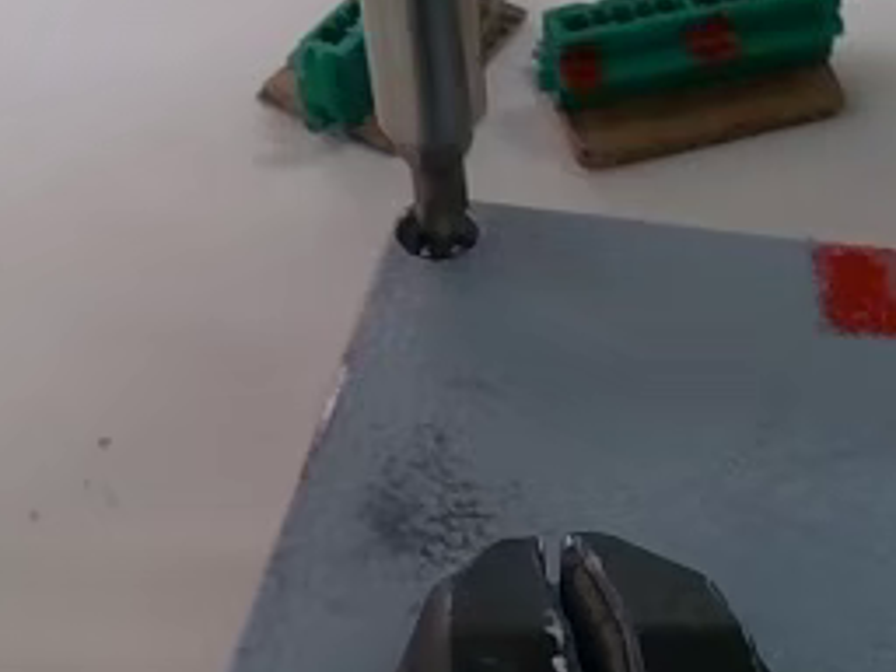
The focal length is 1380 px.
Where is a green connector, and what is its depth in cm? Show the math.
Position in the image: (750, 22)
Endpoints: (536, 71), (843, 0)
Apparent size = √((843 - 536)² + (71 - 0)²) = 315 px
Physical size ≈ 4.8 cm
Depth = focal length · physical size / apparent size = 1380 · 4.8 / 315 = 21.0 cm
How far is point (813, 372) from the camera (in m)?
0.118
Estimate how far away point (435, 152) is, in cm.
11.5
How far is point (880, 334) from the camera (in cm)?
12.0
